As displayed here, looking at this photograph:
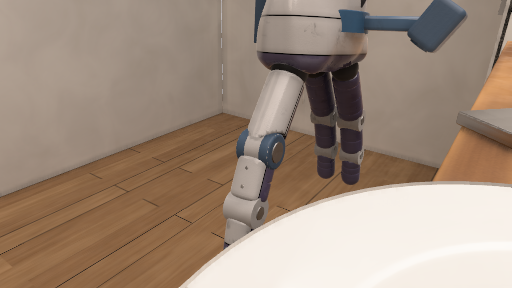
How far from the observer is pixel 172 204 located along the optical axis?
2.06m

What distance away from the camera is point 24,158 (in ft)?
7.04

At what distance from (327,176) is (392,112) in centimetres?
249.9

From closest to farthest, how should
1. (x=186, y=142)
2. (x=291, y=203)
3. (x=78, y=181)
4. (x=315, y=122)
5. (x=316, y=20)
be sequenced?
(x=316, y=20)
(x=315, y=122)
(x=291, y=203)
(x=78, y=181)
(x=186, y=142)

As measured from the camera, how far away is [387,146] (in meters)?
2.74

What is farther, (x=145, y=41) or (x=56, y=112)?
(x=145, y=41)

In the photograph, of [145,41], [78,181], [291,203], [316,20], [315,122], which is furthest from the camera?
[145,41]

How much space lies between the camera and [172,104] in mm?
3011

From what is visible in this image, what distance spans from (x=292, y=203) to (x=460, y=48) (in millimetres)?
1417

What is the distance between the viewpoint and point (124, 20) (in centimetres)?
246.1

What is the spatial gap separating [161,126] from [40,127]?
945 mm

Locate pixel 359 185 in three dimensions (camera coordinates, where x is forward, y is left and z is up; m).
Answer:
(2.321, -0.653, -0.262)

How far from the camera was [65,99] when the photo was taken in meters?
2.26

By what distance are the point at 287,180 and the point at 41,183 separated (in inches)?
59.51

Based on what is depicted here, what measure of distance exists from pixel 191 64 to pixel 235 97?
548mm

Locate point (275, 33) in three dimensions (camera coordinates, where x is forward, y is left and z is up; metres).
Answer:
(0.198, -0.010, 0.059)

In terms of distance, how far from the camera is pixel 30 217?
191.6cm

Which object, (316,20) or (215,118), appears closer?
(316,20)

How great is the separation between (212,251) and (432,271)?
5.493ft

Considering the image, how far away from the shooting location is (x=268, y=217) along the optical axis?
1973 mm

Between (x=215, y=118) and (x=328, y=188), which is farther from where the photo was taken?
(x=215, y=118)

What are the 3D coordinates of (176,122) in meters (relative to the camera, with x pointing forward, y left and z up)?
(3.099, 0.669, 0.181)

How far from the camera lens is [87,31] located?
2270 millimetres
